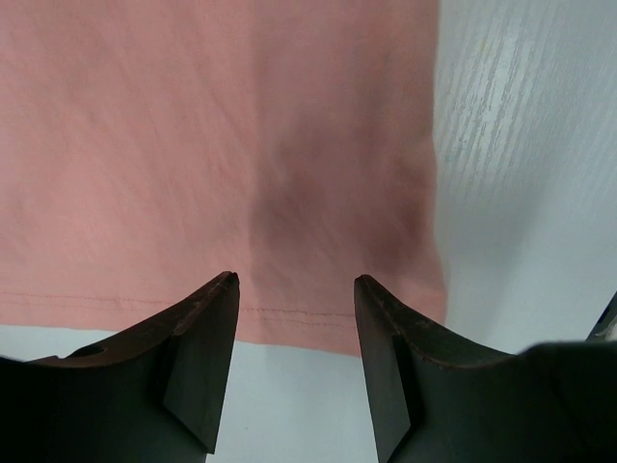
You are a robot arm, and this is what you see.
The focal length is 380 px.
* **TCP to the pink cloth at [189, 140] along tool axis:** 3.8 cm
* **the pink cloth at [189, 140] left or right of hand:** left
